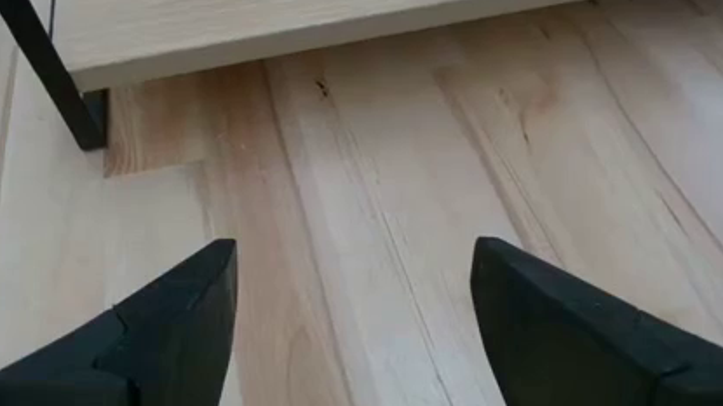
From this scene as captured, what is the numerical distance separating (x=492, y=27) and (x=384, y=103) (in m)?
0.078

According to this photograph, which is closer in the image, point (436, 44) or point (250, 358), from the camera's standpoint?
point (250, 358)

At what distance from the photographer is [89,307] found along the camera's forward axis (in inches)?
7.93

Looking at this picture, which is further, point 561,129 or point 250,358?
point 561,129

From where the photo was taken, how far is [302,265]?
0.705ft

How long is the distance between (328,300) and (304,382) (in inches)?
1.18

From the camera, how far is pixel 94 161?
0.779ft

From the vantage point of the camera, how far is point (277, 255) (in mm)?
217

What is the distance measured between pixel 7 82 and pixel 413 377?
23.2 centimetres

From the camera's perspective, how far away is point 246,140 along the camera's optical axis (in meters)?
0.247

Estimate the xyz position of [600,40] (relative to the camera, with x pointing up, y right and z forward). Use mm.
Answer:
(81, 118, 289)

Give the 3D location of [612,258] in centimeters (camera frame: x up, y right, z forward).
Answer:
(-2.0, 9.2, 22.2)

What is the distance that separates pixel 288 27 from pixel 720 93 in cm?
20.0

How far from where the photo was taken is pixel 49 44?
0.635 ft

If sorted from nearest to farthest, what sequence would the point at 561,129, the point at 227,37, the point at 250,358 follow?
1. the point at 250,358
2. the point at 227,37
3. the point at 561,129

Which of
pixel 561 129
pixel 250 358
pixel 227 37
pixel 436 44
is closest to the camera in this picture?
pixel 250 358

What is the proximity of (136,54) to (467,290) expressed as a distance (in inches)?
5.98

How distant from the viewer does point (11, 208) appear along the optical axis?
22.3 centimetres

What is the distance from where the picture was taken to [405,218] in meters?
0.228

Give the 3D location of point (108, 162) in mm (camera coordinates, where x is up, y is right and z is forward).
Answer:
(17, -109, 237)

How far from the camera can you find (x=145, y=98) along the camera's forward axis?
10.19 inches

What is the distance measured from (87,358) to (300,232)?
0.528 feet

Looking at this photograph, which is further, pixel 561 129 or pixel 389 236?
pixel 561 129
